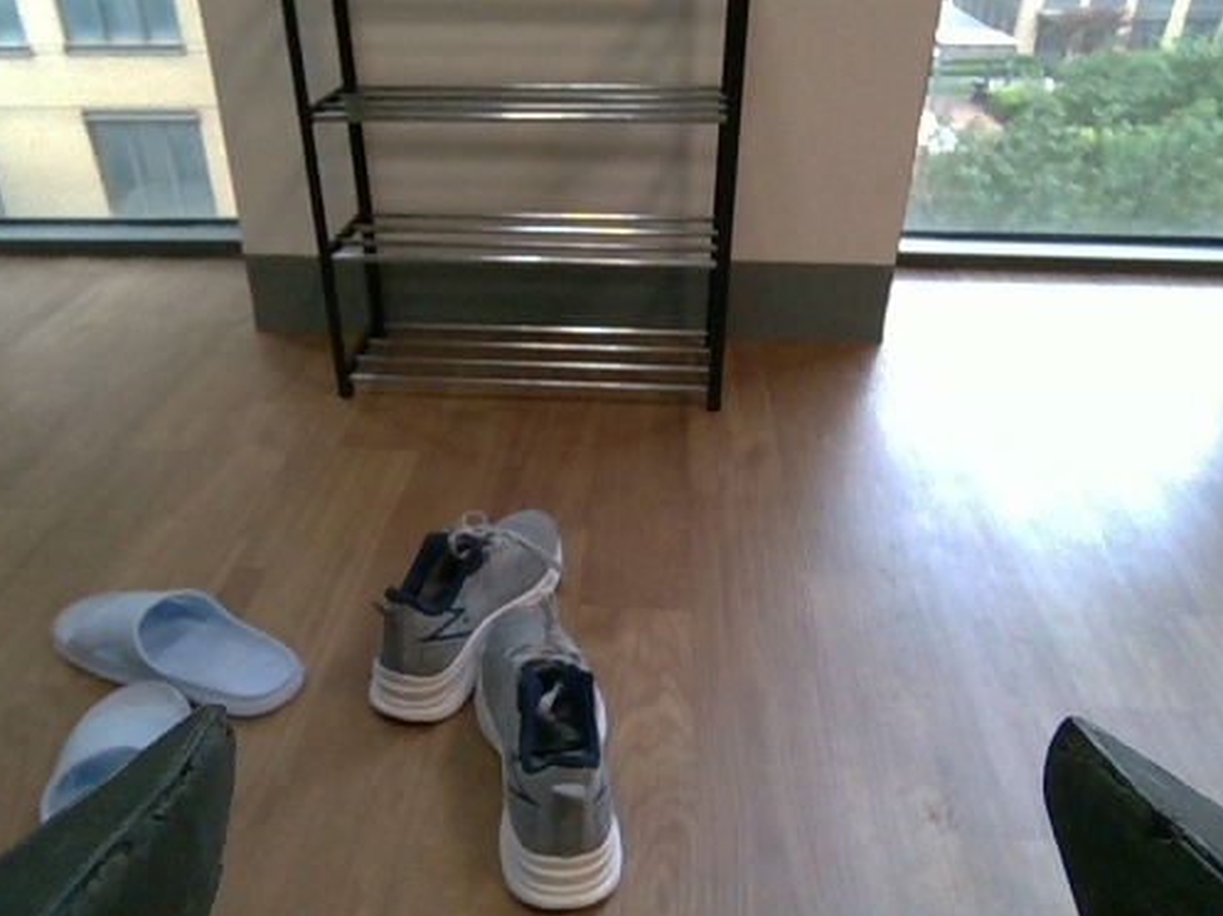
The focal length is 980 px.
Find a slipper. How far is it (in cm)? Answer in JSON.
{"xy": [175, 638], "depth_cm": 85.6}
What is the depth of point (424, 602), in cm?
79.5
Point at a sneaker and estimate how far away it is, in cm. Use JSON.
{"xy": [481, 570], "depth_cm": 82.7}
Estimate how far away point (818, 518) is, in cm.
109.7
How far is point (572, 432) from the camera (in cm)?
129.0
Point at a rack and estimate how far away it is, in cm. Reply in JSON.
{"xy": [399, 355], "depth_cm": 147.4}
